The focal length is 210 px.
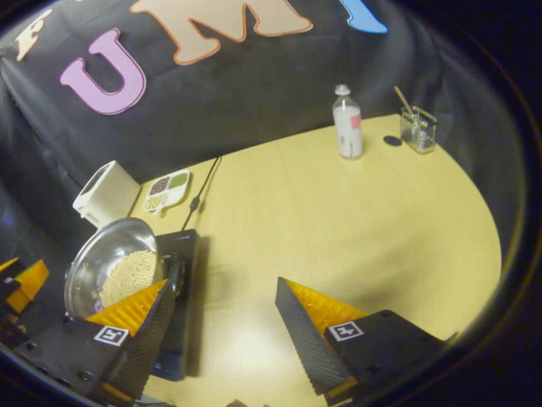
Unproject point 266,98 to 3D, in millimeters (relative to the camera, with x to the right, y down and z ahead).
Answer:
(3, -329, 492)

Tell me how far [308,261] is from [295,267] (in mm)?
24

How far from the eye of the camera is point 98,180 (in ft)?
1.419

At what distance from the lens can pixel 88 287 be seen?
239mm

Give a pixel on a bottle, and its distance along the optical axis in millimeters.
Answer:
[348,125], 384 millimeters

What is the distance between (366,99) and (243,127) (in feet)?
1.369

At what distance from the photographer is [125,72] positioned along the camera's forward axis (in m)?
0.327

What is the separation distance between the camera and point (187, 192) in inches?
21.40

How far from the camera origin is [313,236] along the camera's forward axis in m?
0.354

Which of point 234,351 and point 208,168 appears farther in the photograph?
point 208,168

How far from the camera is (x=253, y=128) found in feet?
1.867

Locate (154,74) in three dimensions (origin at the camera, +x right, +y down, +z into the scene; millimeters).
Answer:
(-283, -401, 362)

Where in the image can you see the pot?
[103, 265]

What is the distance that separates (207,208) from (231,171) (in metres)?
0.150

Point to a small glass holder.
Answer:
(419, 127)

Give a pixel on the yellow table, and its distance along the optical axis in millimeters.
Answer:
(354, 222), 350 millimeters

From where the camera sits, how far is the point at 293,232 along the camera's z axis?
1.214ft

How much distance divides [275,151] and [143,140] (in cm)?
43.1

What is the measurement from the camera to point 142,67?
33.4 centimetres

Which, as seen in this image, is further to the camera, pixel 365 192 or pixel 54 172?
pixel 54 172
